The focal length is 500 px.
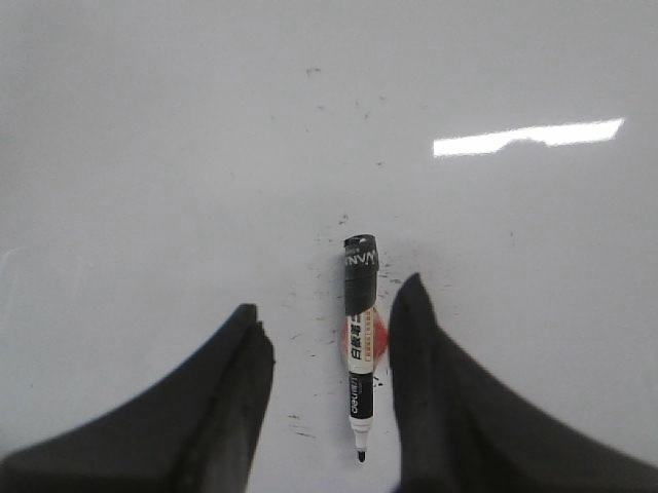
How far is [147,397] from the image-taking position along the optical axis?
0.079 meters

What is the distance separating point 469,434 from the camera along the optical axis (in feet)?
0.242

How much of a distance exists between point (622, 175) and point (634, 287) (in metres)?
0.066

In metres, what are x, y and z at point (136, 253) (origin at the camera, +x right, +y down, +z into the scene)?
(-0.131, 0.020, 0.342)

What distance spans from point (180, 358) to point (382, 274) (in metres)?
0.149

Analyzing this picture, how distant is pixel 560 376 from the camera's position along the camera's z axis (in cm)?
31.0

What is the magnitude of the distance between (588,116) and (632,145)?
0.097 feet

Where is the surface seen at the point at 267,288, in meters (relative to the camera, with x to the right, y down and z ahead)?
(-0.041, 0.042, 0.330)

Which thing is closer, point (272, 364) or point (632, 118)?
point (272, 364)

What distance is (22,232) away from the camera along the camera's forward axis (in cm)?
35.5

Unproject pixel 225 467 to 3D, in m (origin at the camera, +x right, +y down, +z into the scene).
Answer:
(-0.017, 0.040, 0.083)

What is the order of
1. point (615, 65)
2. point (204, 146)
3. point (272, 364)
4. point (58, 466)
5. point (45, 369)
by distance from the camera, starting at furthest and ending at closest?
1. point (45, 369)
2. point (204, 146)
3. point (615, 65)
4. point (272, 364)
5. point (58, 466)

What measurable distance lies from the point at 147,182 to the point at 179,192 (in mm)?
23

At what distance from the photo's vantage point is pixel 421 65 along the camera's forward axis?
0.301m

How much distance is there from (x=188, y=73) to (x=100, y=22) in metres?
0.071

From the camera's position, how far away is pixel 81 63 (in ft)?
1.108

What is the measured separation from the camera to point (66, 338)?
35.6 cm

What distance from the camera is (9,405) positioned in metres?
0.367

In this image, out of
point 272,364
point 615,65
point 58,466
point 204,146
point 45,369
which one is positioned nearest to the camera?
point 58,466

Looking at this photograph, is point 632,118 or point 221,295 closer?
point 632,118

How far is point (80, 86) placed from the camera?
0.339m

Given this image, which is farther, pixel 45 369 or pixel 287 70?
pixel 45 369

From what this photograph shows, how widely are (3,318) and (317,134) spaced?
26.1 cm
